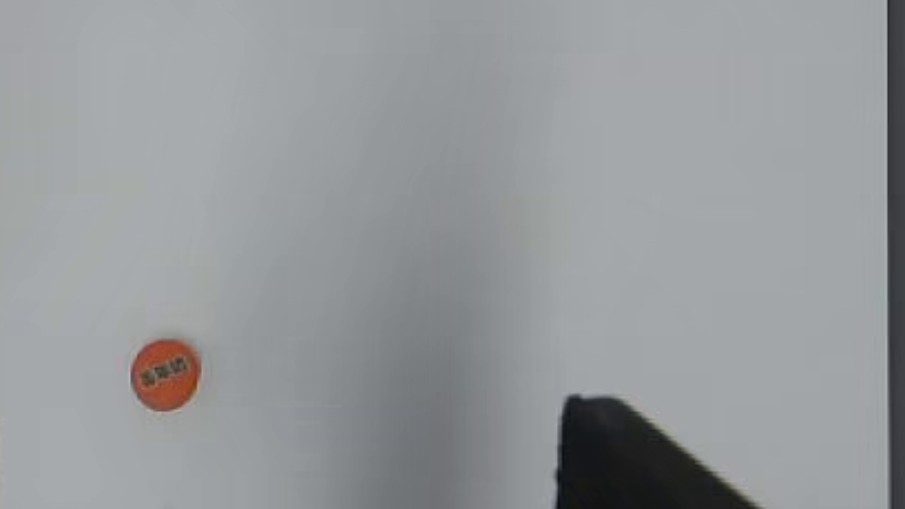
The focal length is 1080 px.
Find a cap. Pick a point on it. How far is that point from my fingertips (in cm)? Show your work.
Where the fingertips would meet: at (282, 487), depth ≈ 12.1 cm
Cap: at (164, 372), depth ≈ 46.2 cm
Forward = object depth - fingertip depth = 46.2 - 12.1 = 34.1 cm
Right of the fingertips ≈ -5.3 cm
Down from the fingertips ≈ 2.3 cm
Distance = √(forward² + right² + down²) = √(34.1² + (-5.3)² + 2.3²) = 34.6 cm
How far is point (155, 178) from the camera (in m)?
0.493
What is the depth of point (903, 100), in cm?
56.5
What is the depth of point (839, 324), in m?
0.496
